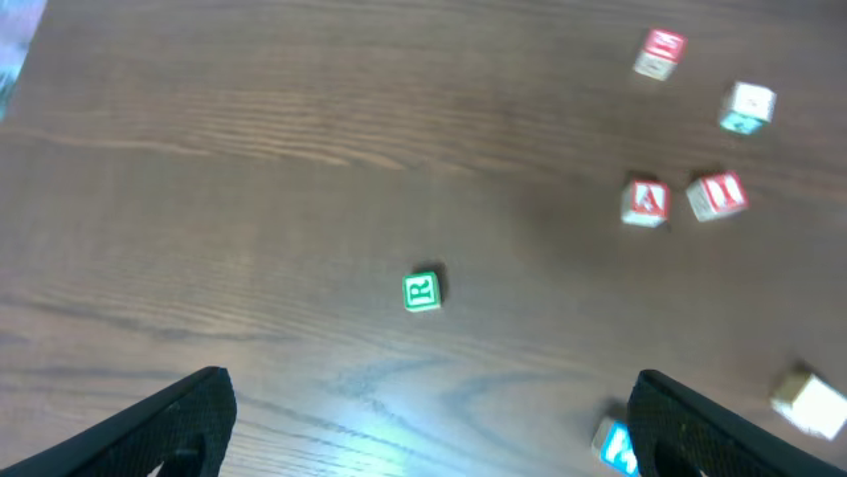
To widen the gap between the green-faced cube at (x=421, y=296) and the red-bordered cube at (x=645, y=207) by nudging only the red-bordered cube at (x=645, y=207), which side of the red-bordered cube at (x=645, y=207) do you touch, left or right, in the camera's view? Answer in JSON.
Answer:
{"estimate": "left"}
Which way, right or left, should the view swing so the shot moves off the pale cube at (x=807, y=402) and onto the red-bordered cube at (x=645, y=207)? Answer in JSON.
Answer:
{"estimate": "left"}
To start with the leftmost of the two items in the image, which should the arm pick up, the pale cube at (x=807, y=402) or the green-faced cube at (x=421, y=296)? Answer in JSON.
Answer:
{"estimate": "the green-faced cube"}
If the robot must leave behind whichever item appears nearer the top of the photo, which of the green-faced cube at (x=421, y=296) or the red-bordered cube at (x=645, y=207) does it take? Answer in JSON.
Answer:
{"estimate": "the green-faced cube"}
